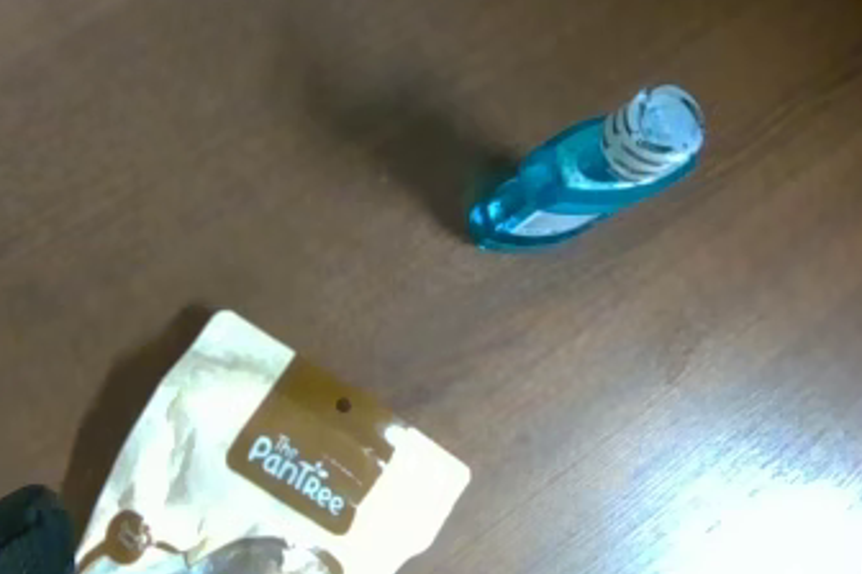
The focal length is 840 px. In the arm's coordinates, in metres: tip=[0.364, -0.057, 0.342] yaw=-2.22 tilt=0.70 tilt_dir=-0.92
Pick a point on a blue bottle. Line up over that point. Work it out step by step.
Blue bottle: pixel (619, 155)
Going straight down, the gripper lands at: (322, 455)
Offset right in the image ≈ 0.104 m
Offset up in the image ≈ 0.119 m
Image right, in the arm's axes = (cos(yaw), sin(yaw)) = (cos(-2.22), sin(-2.22)) = (-0.605, -0.797)
Image up, in the arm's axes = (-sin(yaw), cos(yaw)) = (0.797, -0.605)
Move = offset right * image right + offset up * image up = 0.104 * (-0.605, -0.797) + 0.119 * (0.797, -0.605) = (0.032, -0.155) m
Goal = tip + move = (0.364, -0.057) + (0.032, -0.155) = (0.396, -0.212) m
Distance to move = sqrt(0.032^2 + (-0.155)^2) = 0.158 m
Already lined up (within 0.02 m)? 0.158 >= 0.02, so no
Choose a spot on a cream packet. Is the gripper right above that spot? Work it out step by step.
Cream packet: pixel (278, 493)
Going straight down, the gripper lands at: (322, 455)
Offset right in the image ≈ -0.020 m
Offset up in the image ≈ -0.017 m
Image right, in the arm's axes = (cos(yaw), sin(yaw)) = (cos(-2.22), sin(-2.22)) = (-0.605, -0.797)
Image up, in the arm's axes = (-sin(yaw), cos(yaw)) = (0.797, -0.605)
Move = offset right * image right + offset up * image up = -0.020 * (-0.605, -0.797) + (-0.017) * (0.797, -0.605) = (-0.001, 0.026) m
Goal = tip + move = (0.364, -0.057) + (-0.001, 0.026) = (0.363, -0.031) m
Distance to move = sqrt((-0.001)^2 + 0.026^2) = 0.026 m
Lined up (within 0.02 m)? 0.026 >= 0.02, so no
